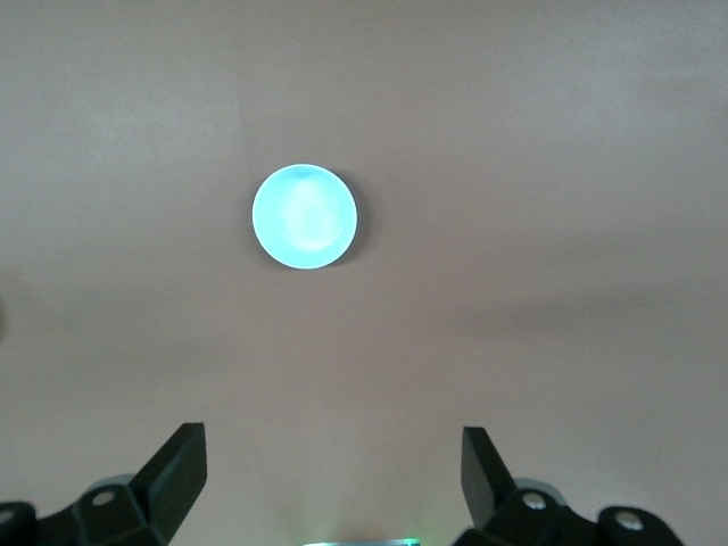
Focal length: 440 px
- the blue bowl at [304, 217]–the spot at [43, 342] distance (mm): 398
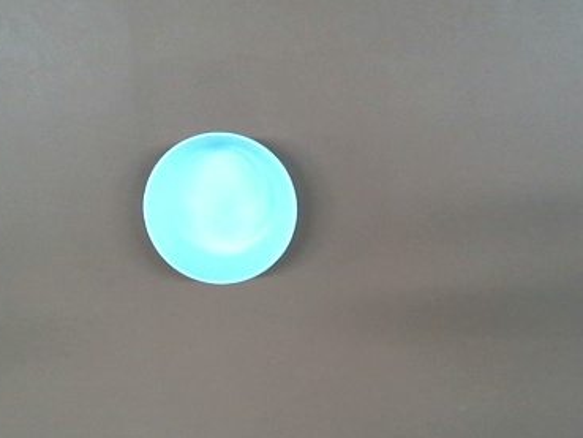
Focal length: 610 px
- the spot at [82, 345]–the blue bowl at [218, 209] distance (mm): 177
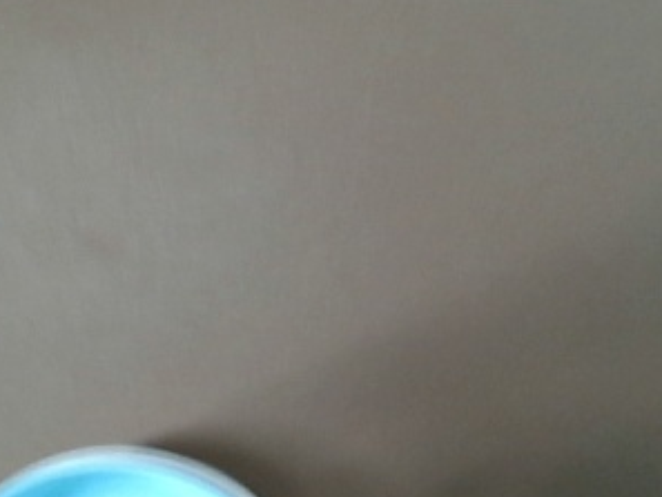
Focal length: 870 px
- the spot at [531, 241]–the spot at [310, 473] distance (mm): 104
